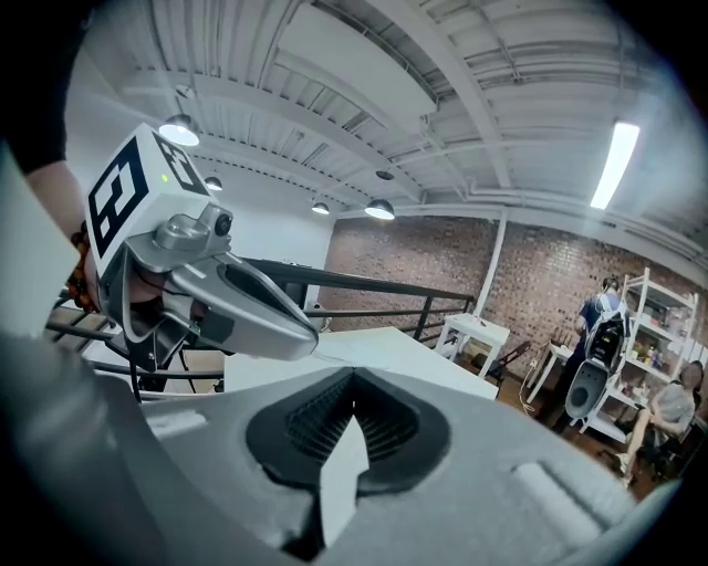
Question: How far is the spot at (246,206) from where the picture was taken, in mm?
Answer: 3937 mm from the camera.

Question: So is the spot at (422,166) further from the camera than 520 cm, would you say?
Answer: No.

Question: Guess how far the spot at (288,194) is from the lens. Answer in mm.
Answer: It's about 4467 mm away.

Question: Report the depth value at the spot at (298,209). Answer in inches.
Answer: It's about 188.6 in away.

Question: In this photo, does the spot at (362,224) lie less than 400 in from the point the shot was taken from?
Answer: Yes.

